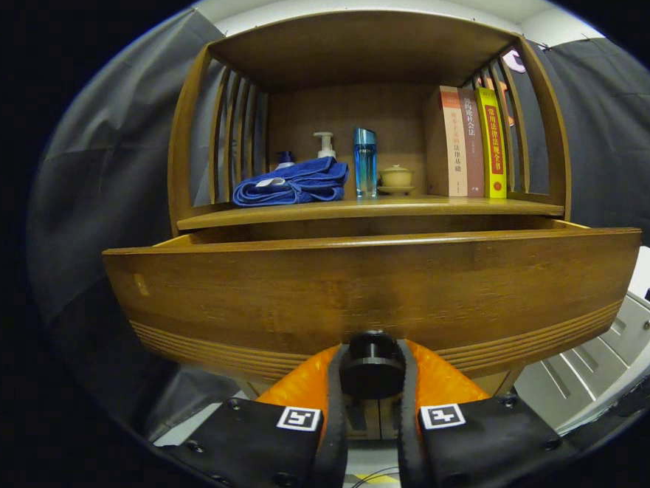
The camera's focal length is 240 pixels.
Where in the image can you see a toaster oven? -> not in the image
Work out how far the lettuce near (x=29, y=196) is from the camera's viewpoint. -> no lettuce in view
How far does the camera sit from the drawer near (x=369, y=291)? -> 142 mm
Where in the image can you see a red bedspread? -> not found
